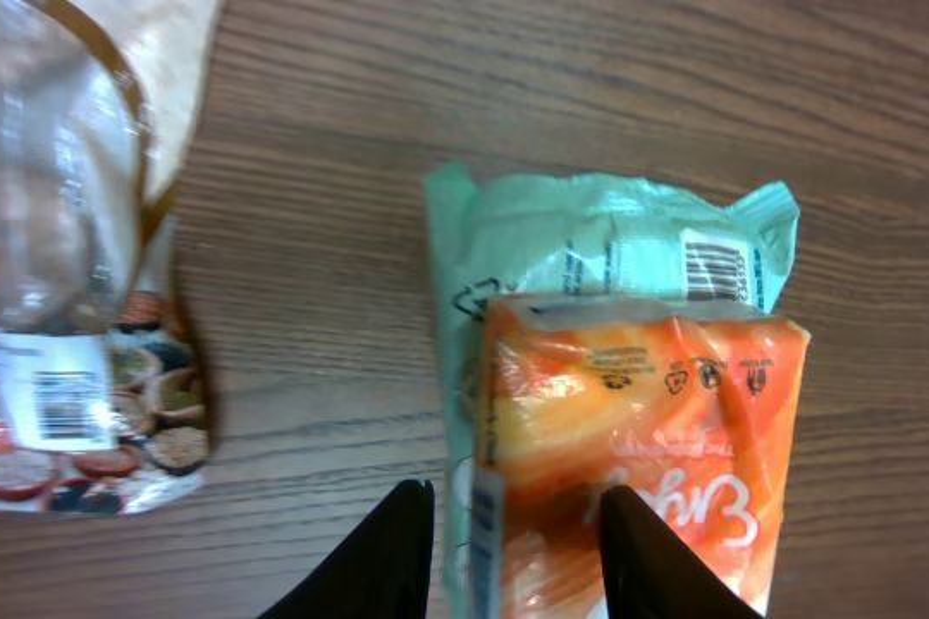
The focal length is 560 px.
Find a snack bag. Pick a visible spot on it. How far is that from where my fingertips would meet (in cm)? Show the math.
Where the fingertips would meet: at (520, 512), depth ≈ 9.5 cm
Snack bag: at (639, 389), depth ≈ 9.0 cm
Ahead = object depth - fingertip depth = 9.0 - 9.5 = -0.5 cm
Right of the fingertips ≈ 1.9 cm
Down from the fingertips ≈ -2.2 cm
Distance = √(ahead² + right² + down²) = √((-0.5)² + 1.9² + (-2.2)²) = 2.9 cm
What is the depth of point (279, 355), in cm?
20.6
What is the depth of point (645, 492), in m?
0.094
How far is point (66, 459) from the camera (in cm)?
17.6
